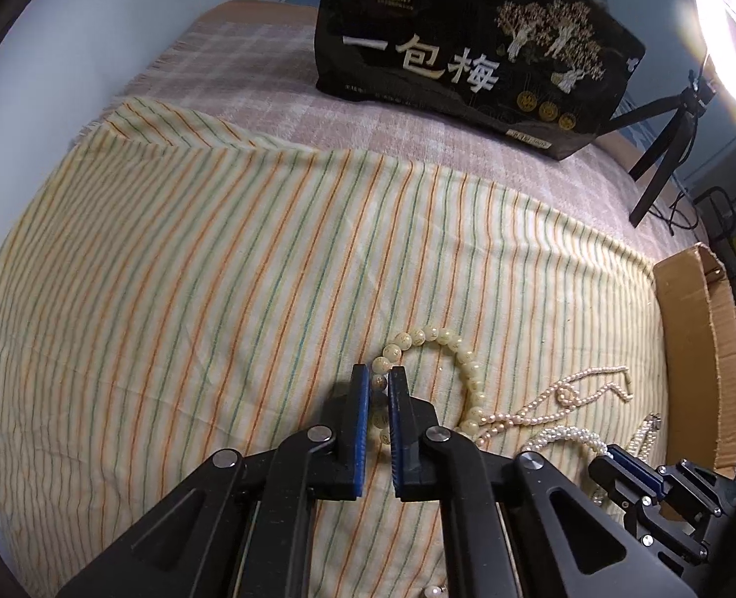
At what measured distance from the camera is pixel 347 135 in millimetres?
173

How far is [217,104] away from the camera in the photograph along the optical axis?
0.545ft

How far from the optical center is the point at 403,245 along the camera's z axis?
0.151m

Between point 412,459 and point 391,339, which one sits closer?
point 412,459

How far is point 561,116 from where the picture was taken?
0.562 feet

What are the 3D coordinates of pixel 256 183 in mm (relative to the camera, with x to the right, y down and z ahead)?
(-59, -61, 146)

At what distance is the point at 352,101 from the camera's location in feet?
0.614

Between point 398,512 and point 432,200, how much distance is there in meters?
0.162

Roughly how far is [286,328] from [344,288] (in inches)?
1.26

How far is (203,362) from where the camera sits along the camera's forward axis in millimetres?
115

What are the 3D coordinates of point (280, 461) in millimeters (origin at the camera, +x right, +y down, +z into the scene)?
(-22, 40, 66)

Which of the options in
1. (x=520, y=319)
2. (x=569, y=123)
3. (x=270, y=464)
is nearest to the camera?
(x=270, y=464)

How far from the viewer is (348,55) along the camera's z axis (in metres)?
0.155

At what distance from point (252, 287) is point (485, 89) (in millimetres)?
203

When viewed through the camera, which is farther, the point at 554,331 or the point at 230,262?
the point at 554,331

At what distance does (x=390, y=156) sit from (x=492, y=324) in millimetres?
116

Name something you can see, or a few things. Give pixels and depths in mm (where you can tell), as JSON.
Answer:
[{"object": "cream bead bracelet", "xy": [446, 338]}, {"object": "striped cloth", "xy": [203, 308], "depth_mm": 122}]

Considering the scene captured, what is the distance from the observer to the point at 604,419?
143 millimetres
